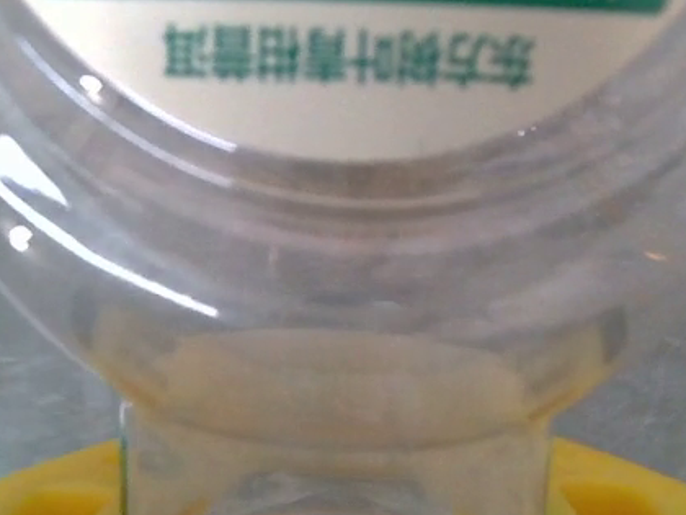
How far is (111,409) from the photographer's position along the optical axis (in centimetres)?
15.3

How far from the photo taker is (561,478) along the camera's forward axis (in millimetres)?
75

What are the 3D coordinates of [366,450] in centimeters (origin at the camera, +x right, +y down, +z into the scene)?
(0.2, 1.8, 6.0)

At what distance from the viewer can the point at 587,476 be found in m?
0.076

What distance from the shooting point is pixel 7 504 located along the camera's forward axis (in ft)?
0.225

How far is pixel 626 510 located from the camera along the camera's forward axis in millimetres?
74

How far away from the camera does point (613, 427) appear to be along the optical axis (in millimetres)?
156

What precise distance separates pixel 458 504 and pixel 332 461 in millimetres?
13

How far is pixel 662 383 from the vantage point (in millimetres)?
156

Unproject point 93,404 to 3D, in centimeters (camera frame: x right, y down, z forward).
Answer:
(-5.9, 3.5, 15.3)

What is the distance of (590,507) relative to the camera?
2.89 inches

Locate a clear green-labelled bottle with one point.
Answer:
(355, 151)
